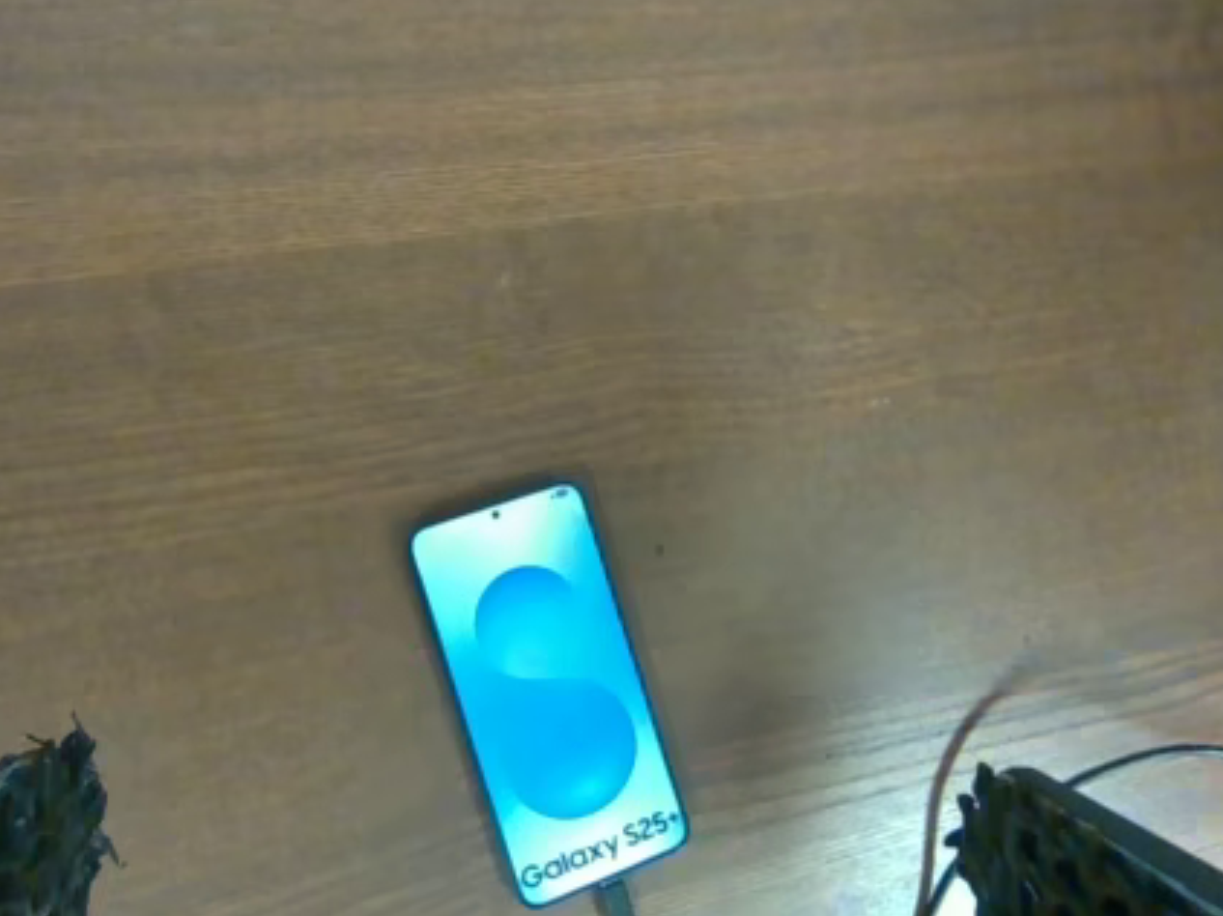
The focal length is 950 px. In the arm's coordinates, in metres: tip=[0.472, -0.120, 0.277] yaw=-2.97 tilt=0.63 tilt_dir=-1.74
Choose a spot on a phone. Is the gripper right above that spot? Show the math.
Phone: pixel (589, 813)
Going straight down, the gripper lands at: (374, 652)
Error right in the picture ≈ 0.087 m
Error up in the picture ≈ -0.063 m
Picture right, in the arm's axes = (cos(yaw), sin(yaw)) = (cos(-2.97), sin(-2.97)) = (-0.985, -0.171)
Picture up, in the arm's axes = (-sin(yaw), cos(yaw)) = (0.171, -0.985)
Move = error right * picture right + error up * picture up = 0.087 * (-0.985, -0.171) + (-0.063) * (0.171, -0.985) = (-0.096, 0.047) m
New position = tip + move = (0.472, -0.120) + (-0.096, 0.047) = (0.376, -0.073) m
Distance to move = sqrt((-0.096)^2 + 0.047^2) = 0.107 m
Lined up (within 0.02 m)? 0.107 >= 0.02, so no
